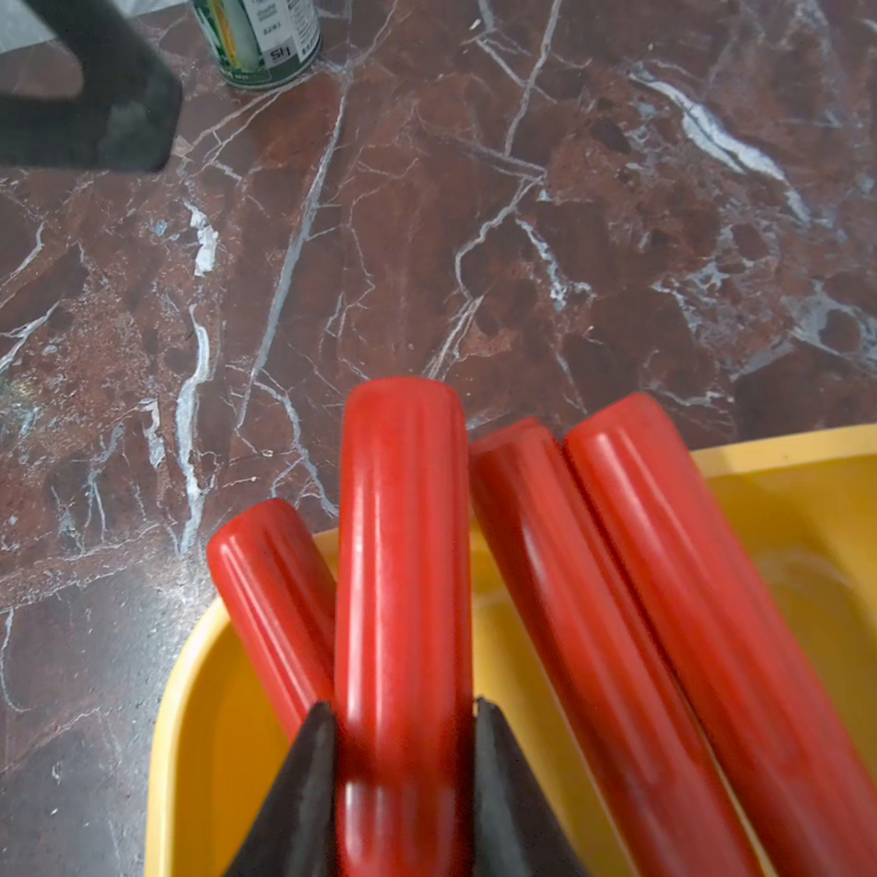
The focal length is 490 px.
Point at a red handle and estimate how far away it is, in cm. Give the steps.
Location: (779, 738)
Opposite edges: (681, 683), (787, 626)
Apparent size = √((787 − 681)² + (683 − 626)²) = 120 px
True size ≈ 2.3 cm
Depth = focal length × true size ÷ apparent size = 490 × 2.3 ÷ 120 = 9.4 cm
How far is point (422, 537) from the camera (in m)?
0.086
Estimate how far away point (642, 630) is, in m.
0.105
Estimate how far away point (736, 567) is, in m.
0.102
